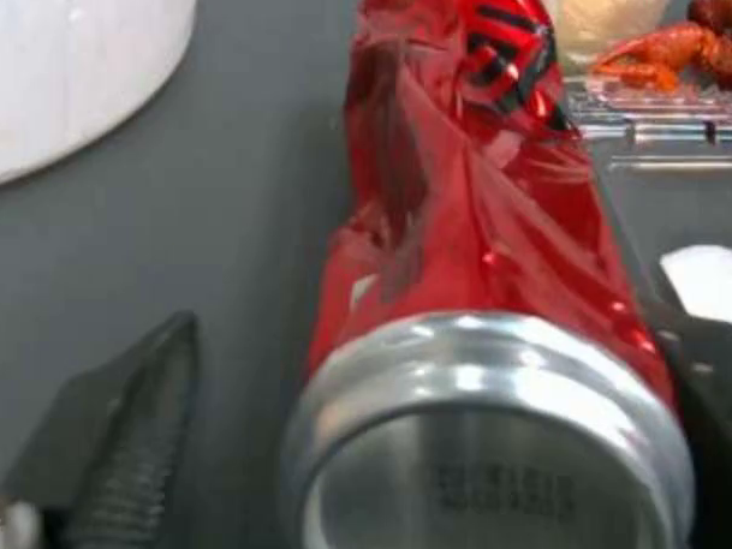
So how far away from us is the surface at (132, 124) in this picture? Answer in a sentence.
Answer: I'd say 23.2 cm.
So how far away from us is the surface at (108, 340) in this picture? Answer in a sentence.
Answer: I'd say 16.2 cm.
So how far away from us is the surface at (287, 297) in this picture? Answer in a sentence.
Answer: I'd say 18.6 cm.
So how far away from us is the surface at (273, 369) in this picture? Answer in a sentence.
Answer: I'd say 16.6 cm.
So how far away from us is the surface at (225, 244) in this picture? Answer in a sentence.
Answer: I'd say 19.7 cm.
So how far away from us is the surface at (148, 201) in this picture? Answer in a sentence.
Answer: I'd say 20.4 cm.
